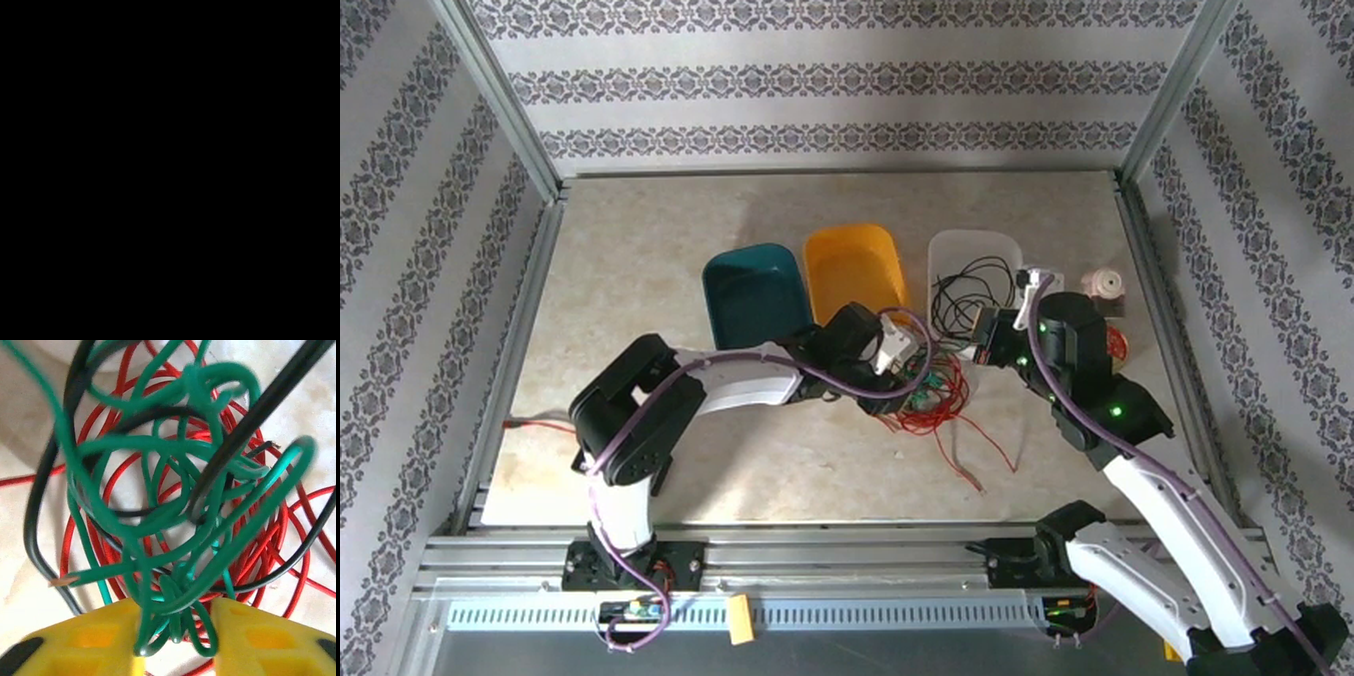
The distance from the camera to point (110, 646) is 6.2 centimeters.
Seen from the camera, point (50, 556) lies at a depth of 11.8 centimeters.
Between point (29, 498) and point (273, 554), the one closer to the camera is point (29, 498).
The real-world distance between point (273, 554) and point (304, 534) is approximately 3.4 centimeters.
Measured in 3D, the distance from point (50, 556) to point (29, 498) is 2.6 centimeters.
A straight line from point (327, 497) to point (110, 646) would be 16.7 centimeters long.
